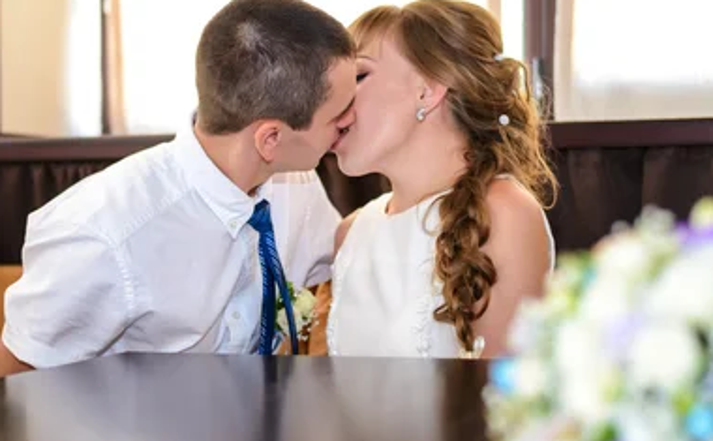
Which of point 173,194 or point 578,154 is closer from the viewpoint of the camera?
point 173,194

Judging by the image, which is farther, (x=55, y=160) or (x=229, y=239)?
(x=55, y=160)

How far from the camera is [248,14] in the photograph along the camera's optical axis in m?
2.36

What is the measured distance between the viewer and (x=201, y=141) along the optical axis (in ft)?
8.15

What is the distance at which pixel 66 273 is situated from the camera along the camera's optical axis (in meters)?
2.14

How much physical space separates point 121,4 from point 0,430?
132 inches

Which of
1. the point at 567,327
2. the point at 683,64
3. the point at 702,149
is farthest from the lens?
the point at 683,64

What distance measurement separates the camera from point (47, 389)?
1.29 m

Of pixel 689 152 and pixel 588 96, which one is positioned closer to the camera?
pixel 689 152

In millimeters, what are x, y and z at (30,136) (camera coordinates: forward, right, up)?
(4023, -1116, 290)

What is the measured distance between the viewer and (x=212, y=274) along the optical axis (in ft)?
7.58

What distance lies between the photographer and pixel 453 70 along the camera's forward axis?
245cm

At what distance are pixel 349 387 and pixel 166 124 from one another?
2.93 meters

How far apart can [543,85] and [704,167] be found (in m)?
0.85

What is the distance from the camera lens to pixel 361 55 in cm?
253

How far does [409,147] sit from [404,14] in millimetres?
279

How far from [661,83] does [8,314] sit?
7.19ft

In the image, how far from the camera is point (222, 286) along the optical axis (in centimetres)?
232

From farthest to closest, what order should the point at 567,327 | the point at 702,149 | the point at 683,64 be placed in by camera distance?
1. the point at 683,64
2. the point at 702,149
3. the point at 567,327

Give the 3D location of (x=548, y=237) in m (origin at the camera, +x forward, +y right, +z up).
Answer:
(2.36, 0.38, -0.03)

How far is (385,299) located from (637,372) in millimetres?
1826

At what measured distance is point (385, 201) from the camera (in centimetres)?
271

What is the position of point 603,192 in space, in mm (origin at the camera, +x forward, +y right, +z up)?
(3006, 614, 70)
